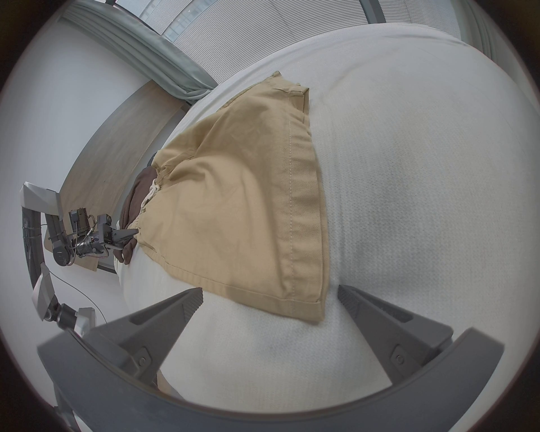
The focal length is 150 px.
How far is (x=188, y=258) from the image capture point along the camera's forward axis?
161mm

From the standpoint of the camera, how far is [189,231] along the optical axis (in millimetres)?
180

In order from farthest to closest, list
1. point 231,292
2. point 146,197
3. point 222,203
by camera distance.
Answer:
point 146,197, point 222,203, point 231,292

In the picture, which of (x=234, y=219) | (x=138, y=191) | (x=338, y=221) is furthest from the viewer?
(x=138, y=191)

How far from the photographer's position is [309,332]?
7.0 centimetres

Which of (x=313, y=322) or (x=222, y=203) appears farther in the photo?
(x=222, y=203)

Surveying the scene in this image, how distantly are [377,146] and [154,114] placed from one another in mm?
1395

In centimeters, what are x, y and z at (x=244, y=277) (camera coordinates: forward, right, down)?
(10.9, -1.9, 4.8)

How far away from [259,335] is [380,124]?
193 mm

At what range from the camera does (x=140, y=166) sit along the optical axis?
747mm

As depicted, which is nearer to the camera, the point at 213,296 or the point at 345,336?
the point at 345,336

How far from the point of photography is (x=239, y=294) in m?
0.105

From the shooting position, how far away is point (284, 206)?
0.107 metres

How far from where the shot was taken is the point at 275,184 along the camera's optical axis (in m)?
0.115

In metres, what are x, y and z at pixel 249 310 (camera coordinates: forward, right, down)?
(0.095, -0.015, 0.069)

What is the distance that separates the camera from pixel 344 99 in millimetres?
126

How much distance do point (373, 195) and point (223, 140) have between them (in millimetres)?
193

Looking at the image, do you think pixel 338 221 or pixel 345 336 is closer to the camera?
pixel 345 336

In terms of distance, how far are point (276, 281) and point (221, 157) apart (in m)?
0.183

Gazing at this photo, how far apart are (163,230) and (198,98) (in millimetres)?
1288

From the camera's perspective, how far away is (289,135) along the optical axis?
118 mm

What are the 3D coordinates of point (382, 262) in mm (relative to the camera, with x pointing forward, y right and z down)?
(65, 62, 25)

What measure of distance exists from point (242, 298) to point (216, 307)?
0.032 m
